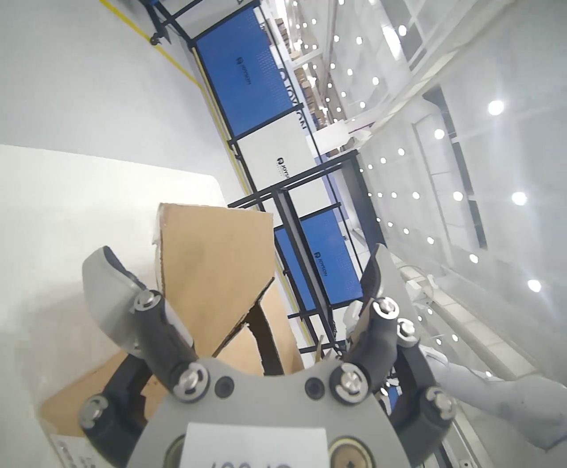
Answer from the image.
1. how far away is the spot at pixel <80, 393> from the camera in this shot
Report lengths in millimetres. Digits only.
184
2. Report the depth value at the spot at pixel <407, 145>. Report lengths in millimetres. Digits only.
4726
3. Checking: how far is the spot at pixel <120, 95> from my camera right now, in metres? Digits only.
1.302
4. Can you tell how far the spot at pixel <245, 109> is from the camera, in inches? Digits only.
113.4
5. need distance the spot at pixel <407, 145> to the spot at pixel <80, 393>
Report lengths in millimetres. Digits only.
6061
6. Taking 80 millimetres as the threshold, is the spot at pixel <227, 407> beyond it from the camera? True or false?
false
